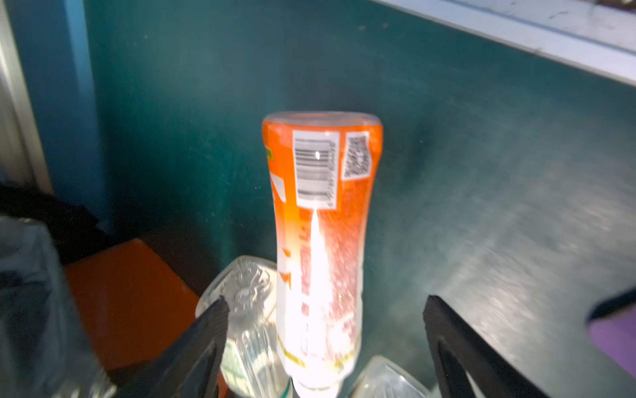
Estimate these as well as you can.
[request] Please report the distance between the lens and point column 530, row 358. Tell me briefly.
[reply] Roughly 12.4 centimetres.
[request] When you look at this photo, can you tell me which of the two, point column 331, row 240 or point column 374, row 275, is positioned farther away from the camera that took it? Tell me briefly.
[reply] Point column 374, row 275 lies farther out.
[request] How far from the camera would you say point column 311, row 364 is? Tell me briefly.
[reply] Its depth is about 12.8 centimetres.
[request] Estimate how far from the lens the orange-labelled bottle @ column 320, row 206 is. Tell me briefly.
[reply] Estimated at 9.8 centimetres.
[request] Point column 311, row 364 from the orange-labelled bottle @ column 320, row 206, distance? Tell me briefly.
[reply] It comes to 9.2 centimetres.
